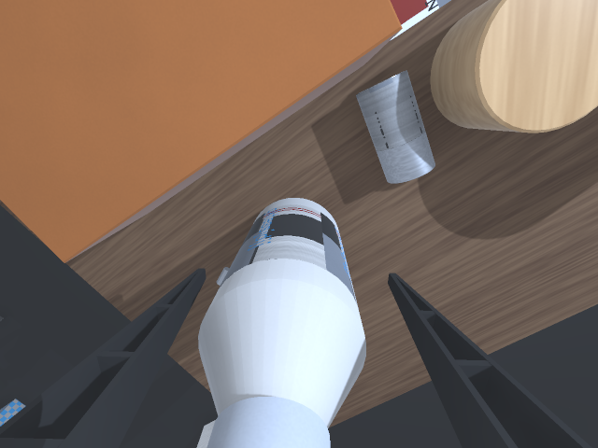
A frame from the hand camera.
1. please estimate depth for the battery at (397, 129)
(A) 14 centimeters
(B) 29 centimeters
(A) 14 centimeters
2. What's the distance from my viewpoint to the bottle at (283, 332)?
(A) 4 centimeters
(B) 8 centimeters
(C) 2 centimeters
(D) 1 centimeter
(B) 8 centimeters
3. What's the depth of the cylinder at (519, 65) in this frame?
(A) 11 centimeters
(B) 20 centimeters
(A) 11 centimeters
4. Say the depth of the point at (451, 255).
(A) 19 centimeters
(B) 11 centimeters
(A) 19 centimeters
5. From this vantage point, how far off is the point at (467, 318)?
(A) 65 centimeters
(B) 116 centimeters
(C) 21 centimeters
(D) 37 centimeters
(C) 21 centimeters
